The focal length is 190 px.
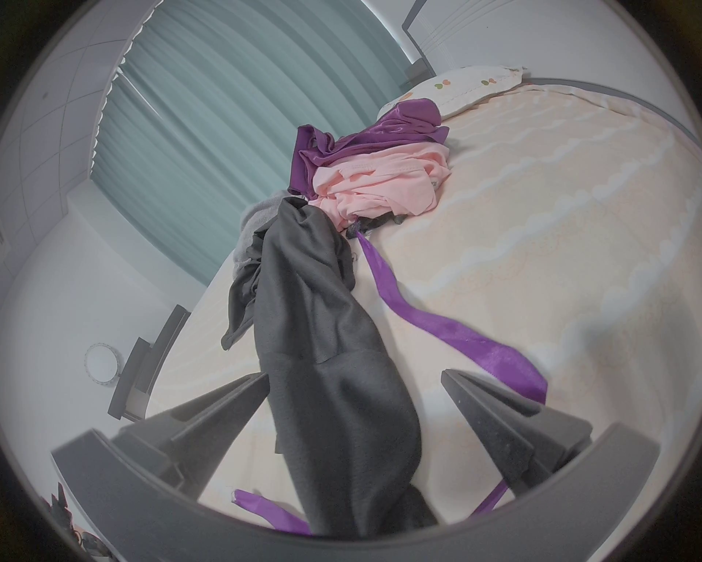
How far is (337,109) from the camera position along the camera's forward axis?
1014 mm

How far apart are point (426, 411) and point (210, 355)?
0.421 meters

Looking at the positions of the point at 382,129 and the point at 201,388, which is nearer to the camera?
the point at 382,129

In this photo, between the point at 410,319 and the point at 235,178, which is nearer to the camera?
the point at 410,319

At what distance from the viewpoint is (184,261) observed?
6.747 ft

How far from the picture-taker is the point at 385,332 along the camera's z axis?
5.12 inches

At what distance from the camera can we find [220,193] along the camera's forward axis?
143.0 centimetres

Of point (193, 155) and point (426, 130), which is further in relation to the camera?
point (193, 155)

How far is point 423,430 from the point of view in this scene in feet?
0.251

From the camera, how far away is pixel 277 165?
1.298 metres

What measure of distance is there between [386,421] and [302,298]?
126 millimetres

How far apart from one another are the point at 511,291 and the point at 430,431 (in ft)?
0.291

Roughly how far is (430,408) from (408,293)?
0.079 m

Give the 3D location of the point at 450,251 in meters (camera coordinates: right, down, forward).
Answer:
(0.078, -0.023, 0.135)

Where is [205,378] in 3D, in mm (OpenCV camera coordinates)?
(-274, 184, 278)

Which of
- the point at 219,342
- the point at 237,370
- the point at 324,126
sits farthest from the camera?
the point at 324,126

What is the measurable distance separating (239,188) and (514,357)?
1.906 m

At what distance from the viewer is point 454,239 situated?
0.140 m

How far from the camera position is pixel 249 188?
1.425 meters

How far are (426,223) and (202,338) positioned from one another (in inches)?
24.11

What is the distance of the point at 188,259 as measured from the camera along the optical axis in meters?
2.037

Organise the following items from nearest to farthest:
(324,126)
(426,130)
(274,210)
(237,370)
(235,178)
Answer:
(426,130) < (237,370) < (274,210) < (324,126) < (235,178)

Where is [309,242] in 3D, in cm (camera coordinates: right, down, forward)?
(-4.4, -4.2, 20.1)
